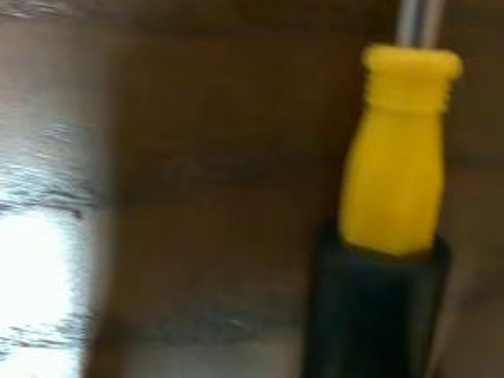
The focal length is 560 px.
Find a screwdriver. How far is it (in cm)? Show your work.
Pixel: (383, 252)
Edge pixels: (322, 237), (450, 262)
Span in pixels = √((450 - 322)² + (262 - 237)²) = 130 px
Real span ≈ 1.7 cm
Depth = focal length × real span / span in pixels = 560 × 1.7 / 130 = 7.3 cm
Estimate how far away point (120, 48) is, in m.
0.070
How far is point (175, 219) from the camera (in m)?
0.080
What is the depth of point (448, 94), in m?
0.074
